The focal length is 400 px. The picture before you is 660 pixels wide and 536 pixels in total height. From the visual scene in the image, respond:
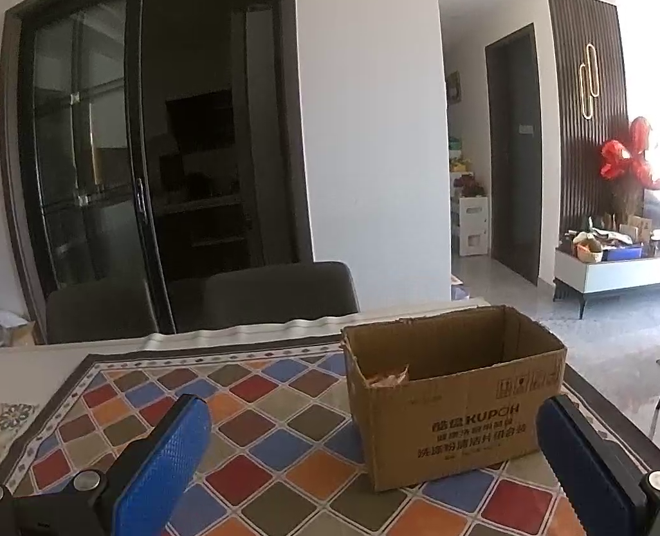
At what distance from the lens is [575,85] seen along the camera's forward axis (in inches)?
84.27

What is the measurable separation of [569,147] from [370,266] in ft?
5.866

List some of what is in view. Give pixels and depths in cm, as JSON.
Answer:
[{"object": "open brown cardboard box", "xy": [462, 414], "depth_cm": 37.2}]

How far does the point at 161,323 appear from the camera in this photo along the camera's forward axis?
178.8cm

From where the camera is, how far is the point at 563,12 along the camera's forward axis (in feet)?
6.538

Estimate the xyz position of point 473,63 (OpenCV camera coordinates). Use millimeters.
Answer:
(1381, -2086, 3420)

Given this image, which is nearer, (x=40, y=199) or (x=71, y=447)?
(x=71, y=447)

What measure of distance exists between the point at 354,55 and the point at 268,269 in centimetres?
100.7

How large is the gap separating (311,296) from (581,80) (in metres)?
2.542

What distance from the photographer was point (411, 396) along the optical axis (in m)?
0.359

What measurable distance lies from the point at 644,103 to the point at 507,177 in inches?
59.81

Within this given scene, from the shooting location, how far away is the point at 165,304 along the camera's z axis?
69.87 inches

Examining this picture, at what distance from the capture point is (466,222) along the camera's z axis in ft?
12.231

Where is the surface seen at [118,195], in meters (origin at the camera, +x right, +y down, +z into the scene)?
(-1.001, -0.345, 1.651)

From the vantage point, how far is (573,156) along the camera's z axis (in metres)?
2.293

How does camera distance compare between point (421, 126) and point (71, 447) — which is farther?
point (421, 126)

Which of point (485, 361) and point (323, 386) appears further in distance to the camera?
point (323, 386)

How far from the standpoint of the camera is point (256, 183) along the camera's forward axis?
177.3 centimetres
